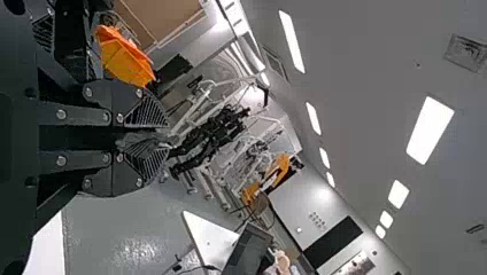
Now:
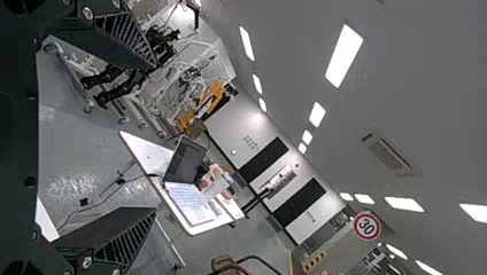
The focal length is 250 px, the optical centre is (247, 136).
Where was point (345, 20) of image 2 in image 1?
[427, 93]
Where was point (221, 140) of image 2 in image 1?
[285, 216]
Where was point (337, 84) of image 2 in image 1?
[422, 160]
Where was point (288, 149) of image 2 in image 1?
[363, 231]
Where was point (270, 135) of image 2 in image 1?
[340, 214]
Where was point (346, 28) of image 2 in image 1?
[429, 100]
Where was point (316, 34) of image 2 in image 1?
[392, 108]
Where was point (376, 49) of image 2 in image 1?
[474, 122]
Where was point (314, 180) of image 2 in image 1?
[398, 274]
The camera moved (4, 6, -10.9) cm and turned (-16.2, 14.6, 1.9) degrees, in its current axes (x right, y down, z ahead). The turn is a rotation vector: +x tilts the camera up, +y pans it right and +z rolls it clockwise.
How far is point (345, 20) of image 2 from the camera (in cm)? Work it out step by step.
Match in image 1: (427, 93)
Lens distortion: small
Without the rotation = (427, 93) rotated by (16.2, -14.6, -1.9) degrees = (352, 21)
Shift in x = 352 − 345 = 7 px, too small to triangulate
Estimated depth ≈ 255.9 cm
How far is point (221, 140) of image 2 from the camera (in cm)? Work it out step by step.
Match in image 1: (285, 216)
Lens distortion: small
Without the rotation = (285, 216) rotated by (16.2, -14.6, -1.9) degrees = (222, 142)
Shift in y = 142 − 140 = 2 px, too small to triangulate
Estimated depth ≈ 952.9 cm
